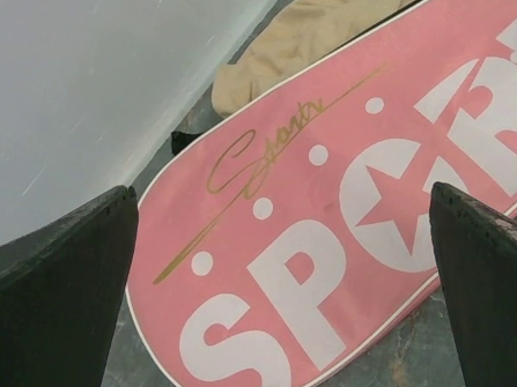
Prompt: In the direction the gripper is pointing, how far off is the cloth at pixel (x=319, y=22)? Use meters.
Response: 0.325

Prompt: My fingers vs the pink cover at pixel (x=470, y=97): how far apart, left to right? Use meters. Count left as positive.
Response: -0.146

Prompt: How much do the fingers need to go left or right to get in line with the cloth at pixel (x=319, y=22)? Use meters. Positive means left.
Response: -0.035

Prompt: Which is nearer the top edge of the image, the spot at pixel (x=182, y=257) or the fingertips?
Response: the fingertips

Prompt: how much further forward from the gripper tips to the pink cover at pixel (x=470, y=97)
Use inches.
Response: 7.5

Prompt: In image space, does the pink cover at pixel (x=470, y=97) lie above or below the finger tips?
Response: above

